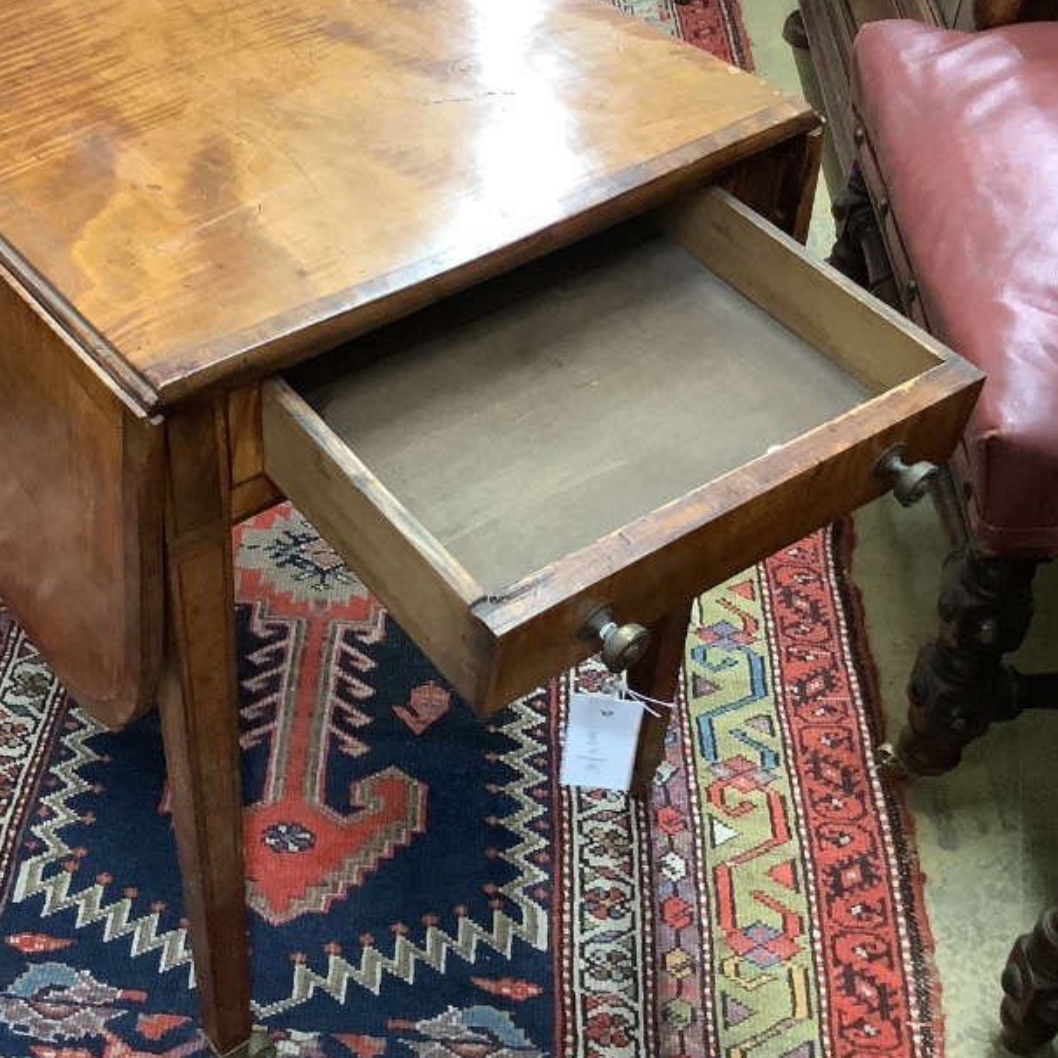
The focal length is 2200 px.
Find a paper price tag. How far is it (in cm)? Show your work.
Pixel: (600, 742)
Endpoints: (590, 787), (609, 698)
Apparent span = √((609 - 590)² + (787 - 698)²) = 91 px
Physical span ≈ 7.7 cm
Depth = focal length × physical span / apparent span = 2200 × 7.7 / 91 = 186.2 cm
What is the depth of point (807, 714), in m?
2.314
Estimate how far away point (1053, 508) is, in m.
1.889
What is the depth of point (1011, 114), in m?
2.140
